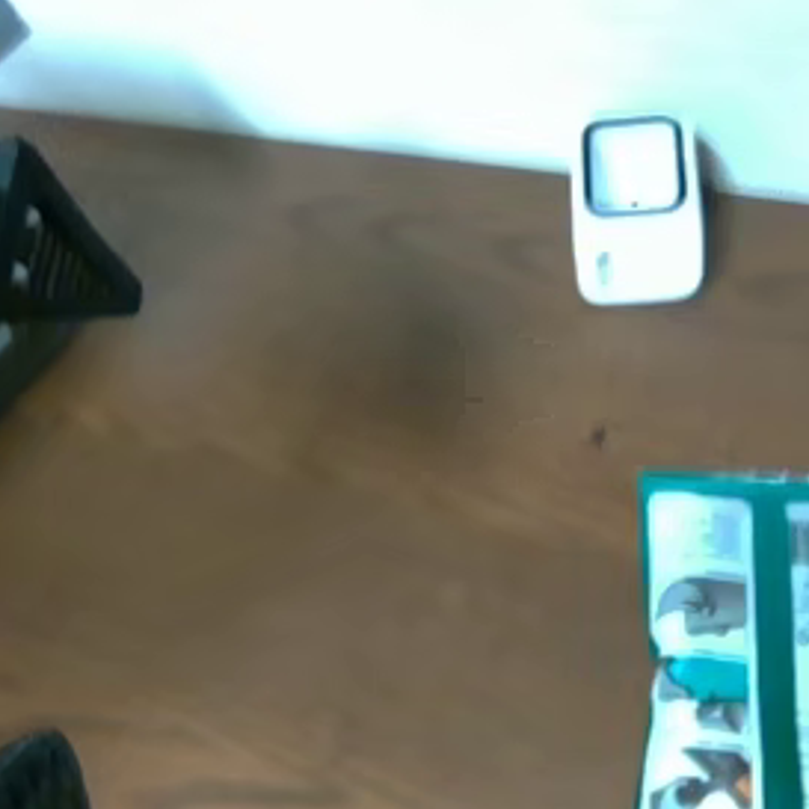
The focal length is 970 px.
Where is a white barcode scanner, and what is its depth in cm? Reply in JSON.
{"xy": [635, 161], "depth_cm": 67.7}
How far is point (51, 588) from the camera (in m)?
0.606
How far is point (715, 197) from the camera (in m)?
0.770
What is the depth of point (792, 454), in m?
0.602
